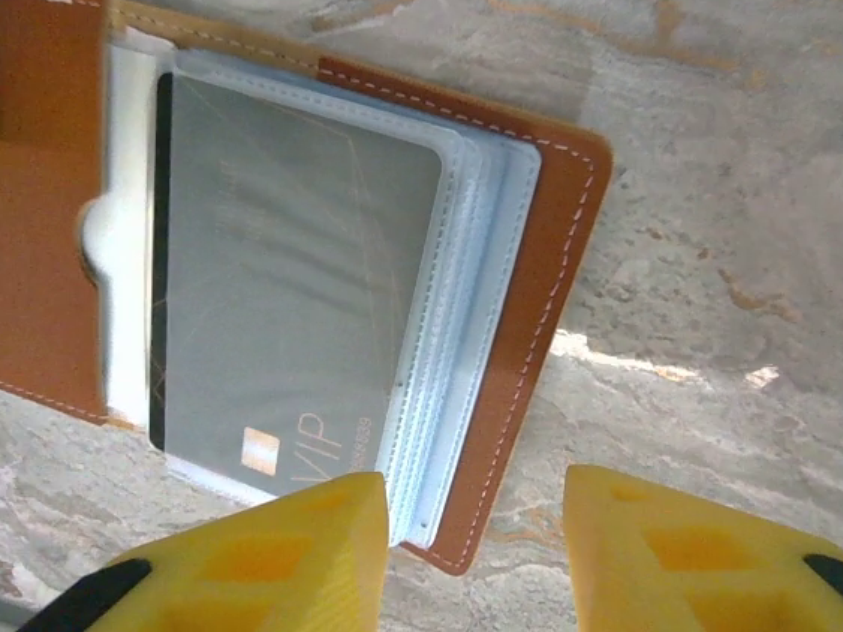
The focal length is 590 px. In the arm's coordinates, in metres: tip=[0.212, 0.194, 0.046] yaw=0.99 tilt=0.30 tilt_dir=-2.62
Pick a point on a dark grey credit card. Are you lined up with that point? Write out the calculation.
Dark grey credit card: pixel (288, 289)
Going straight down, the gripper lands at: (513, 400)
Offset right in the image ≈ -0.042 m
Offset up in the image ≈ 0.026 m
Image right, in the arm's axes = (cos(yaw), sin(yaw)) = (cos(0.99), sin(0.99)) = (0.549, 0.836)
Image up, in the arm's axes = (-sin(yaw), cos(yaw)) = (-0.836, 0.549)
Move = offset right × image right + offset up × image up = -0.042 × (0.549, 0.836) + 0.026 × (-0.836, 0.549) = (-0.045, -0.021) m
New position = tip + move = (0.212, 0.194) + (-0.045, -0.021) = (0.167, 0.173) m
Length of the move = √((-0.045)² + (-0.021)²) = 0.050 m
Lined up (within 0.02 m)? 0.050 ≥ 0.02, so no
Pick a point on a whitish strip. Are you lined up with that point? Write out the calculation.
Whitish strip: pixel (126, 214)
Going straight down, the gripper lands at: (513, 400)
Offset right in the image ≈ -0.085 m
Offset up in the image ≈ 0.038 m
Image right, in the arm's axes = (cos(yaw), sin(yaw)) = (cos(0.99), sin(0.99)) = (0.549, 0.836)
Image up, in the arm's axes = (-sin(yaw), cos(yaw)) = (-0.836, 0.549)
Move = offset right × image right + offset up × image up = -0.085 × (0.549, 0.836) + 0.038 × (-0.836, 0.549) = (-0.078, -0.050) m
New position = tip + move = (0.212, 0.194) + (-0.078, -0.050) = (0.134, 0.144) m
Length of the move = √((-0.078)² + (-0.050)²) = 0.093 m
Lined up (within 0.02 m)? 0.093 ≥ 0.02, so no
